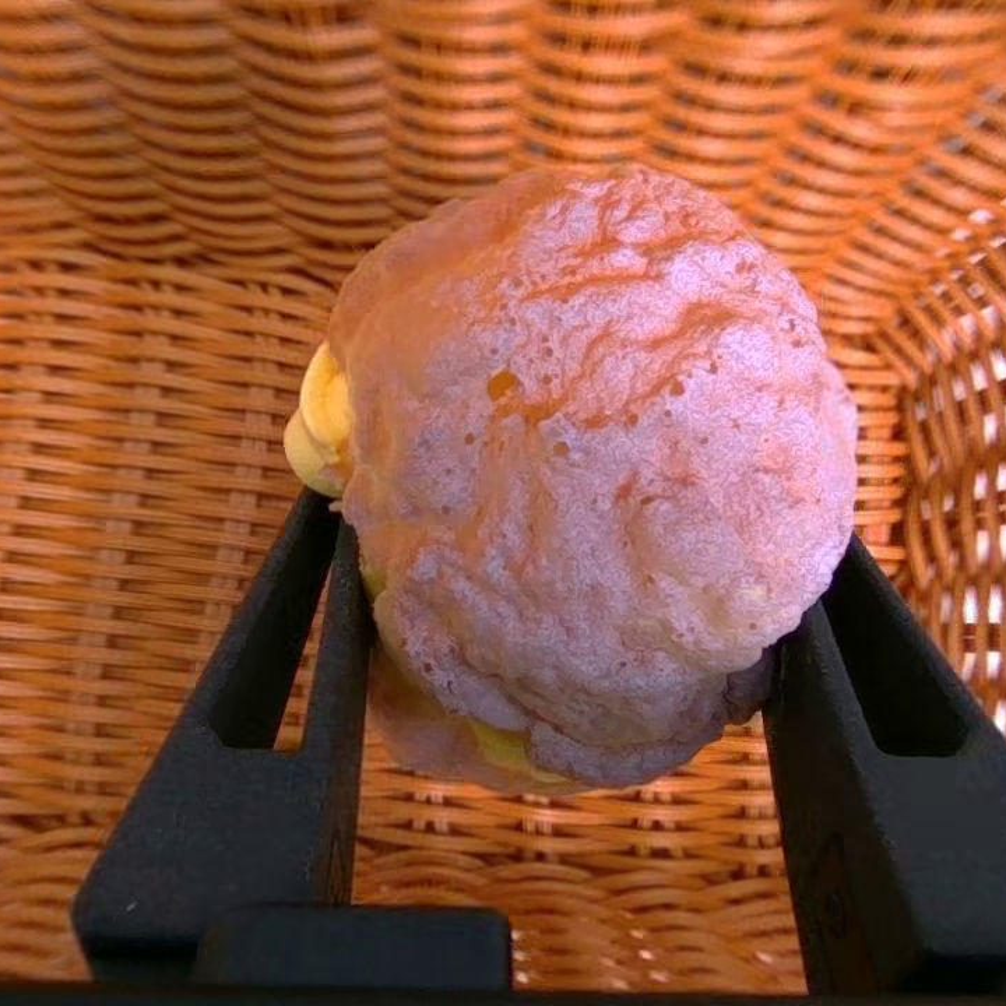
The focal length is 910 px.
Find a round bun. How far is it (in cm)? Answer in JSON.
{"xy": [597, 505], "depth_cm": 8.4}
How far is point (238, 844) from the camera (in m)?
0.07
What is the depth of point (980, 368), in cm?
19.9
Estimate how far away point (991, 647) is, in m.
0.19
